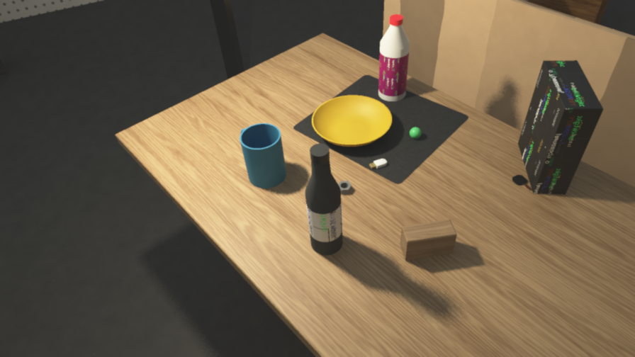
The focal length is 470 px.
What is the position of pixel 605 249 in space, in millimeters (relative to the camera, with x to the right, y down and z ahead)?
(510, 126, 839)

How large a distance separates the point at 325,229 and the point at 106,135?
5.665 ft

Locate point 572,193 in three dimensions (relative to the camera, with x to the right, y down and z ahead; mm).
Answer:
(504, 29, 938)

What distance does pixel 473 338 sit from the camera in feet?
2.422

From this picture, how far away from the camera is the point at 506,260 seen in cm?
83.7

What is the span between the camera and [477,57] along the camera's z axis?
142.2cm

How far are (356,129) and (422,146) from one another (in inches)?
6.26

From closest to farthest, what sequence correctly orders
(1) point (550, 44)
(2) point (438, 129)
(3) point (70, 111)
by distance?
(2) point (438, 129), (1) point (550, 44), (3) point (70, 111)

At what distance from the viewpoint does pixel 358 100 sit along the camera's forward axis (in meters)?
1.151

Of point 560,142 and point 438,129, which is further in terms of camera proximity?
point 438,129

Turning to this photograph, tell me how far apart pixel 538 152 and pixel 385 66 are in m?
0.402

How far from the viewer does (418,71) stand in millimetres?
1640

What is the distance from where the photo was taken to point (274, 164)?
3.160 ft

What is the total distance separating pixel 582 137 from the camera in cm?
83.5

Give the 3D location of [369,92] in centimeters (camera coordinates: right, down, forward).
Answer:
(13.4, -22.2, 122.2)

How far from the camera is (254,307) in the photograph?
151.6 cm

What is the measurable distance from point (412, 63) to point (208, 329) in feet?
3.633

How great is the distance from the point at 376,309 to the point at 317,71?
29.17 inches

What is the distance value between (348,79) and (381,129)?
0.246 m

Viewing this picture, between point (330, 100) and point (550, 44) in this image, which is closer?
point (330, 100)

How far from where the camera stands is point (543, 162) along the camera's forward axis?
2.911ft

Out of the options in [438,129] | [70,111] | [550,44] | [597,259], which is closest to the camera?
[597,259]
